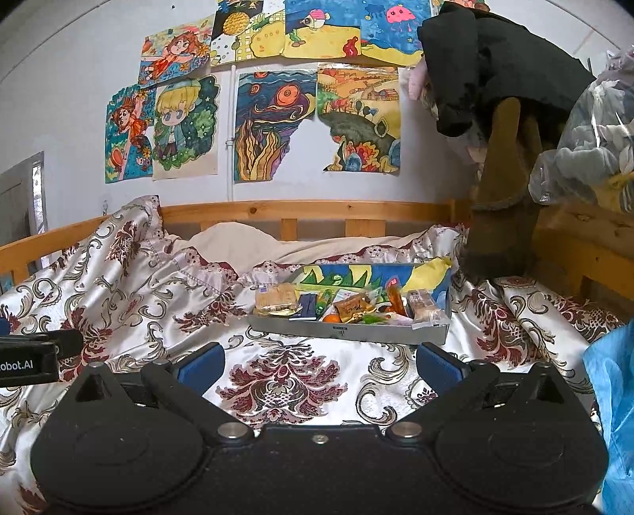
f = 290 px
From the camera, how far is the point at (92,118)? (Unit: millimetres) 810 mm
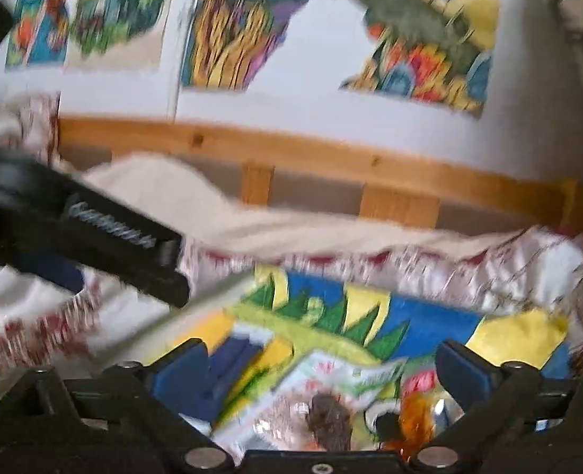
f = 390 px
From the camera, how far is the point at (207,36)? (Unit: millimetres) 631 mm
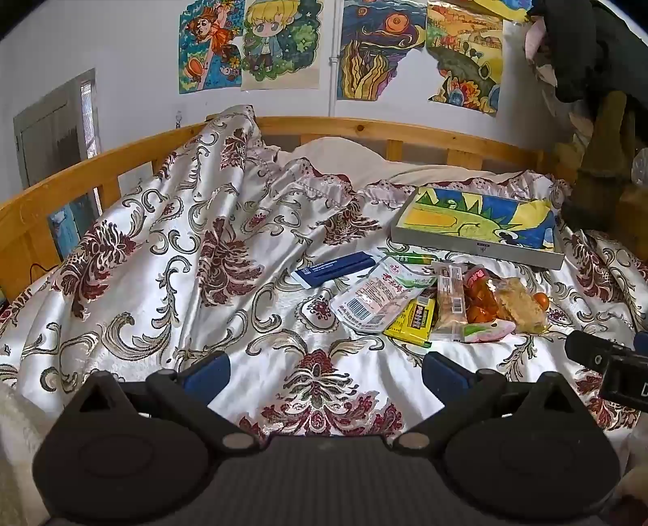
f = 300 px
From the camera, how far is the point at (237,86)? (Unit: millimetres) 803 mm
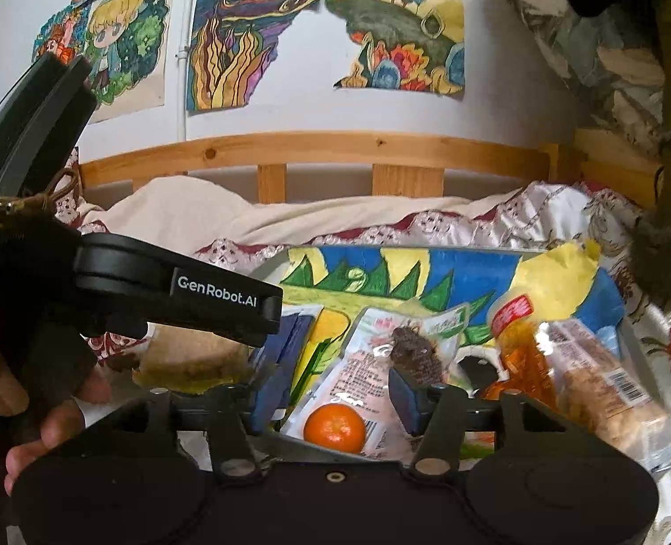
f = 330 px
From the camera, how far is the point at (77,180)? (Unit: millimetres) 499 mm
